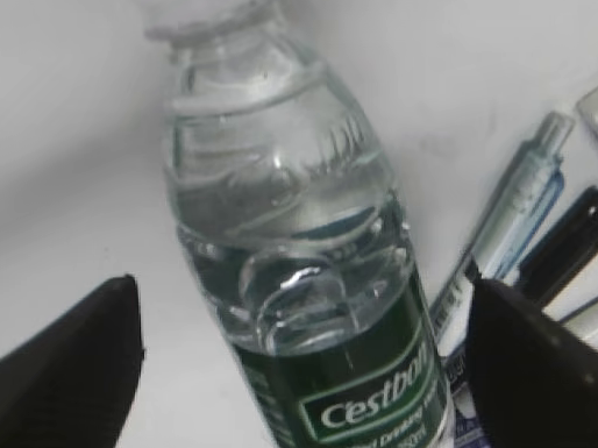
Q: The bottle @ (293, 228): lateral and vertical shift needed to align the TCP?
A: 2 mm left; 17 mm up
Q: Teleop check — nudging the hand 28 mm forward, would it still be short of the bottle @ (293, 228)?
A: No
